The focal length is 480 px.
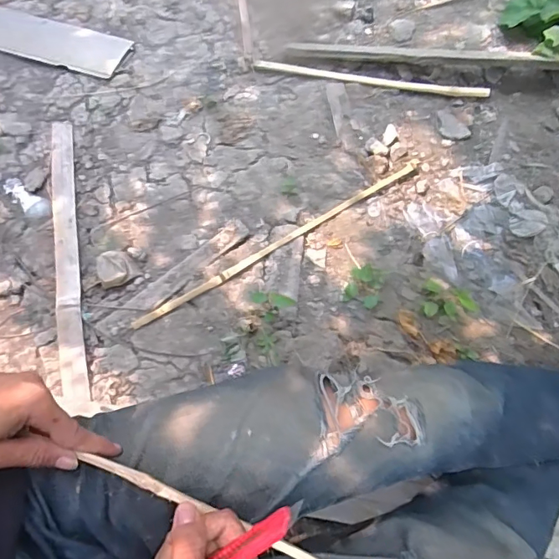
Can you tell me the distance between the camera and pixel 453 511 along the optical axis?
501 millimetres

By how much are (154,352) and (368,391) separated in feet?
1.391

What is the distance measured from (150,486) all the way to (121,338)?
0.439m

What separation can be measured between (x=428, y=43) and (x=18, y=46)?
893 millimetres

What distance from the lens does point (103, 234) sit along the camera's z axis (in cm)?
86.4

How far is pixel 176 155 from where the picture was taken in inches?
37.14

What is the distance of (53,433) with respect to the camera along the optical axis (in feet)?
1.219

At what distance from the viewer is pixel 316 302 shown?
823 mm

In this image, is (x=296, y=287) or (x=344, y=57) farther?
(x=344, y=57)

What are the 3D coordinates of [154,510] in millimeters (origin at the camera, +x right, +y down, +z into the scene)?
(-108, 198, 409)

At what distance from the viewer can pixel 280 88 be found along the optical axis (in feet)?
3.327

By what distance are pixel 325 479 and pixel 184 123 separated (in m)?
0.763

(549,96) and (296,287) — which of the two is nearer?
(296,287)

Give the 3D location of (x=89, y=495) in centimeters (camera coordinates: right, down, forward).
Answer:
(-15.6, 17.7, 38.9)

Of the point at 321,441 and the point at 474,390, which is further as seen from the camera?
the point at 474,390

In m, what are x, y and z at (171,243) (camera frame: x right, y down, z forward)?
(-0.196, -0.065, 0.868)

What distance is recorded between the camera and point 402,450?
451 millimetres

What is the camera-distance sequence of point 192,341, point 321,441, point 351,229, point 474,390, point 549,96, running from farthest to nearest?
point 549,96, point 351,229, point 192,341, point 474,390, point 321,441

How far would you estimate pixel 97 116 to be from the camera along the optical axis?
37.94 inches

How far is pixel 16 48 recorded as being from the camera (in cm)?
102.7

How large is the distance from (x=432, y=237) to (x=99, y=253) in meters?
0.609

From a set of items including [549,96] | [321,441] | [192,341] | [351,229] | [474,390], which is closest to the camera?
[321,441]

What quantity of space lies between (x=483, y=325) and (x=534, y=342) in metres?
0.089
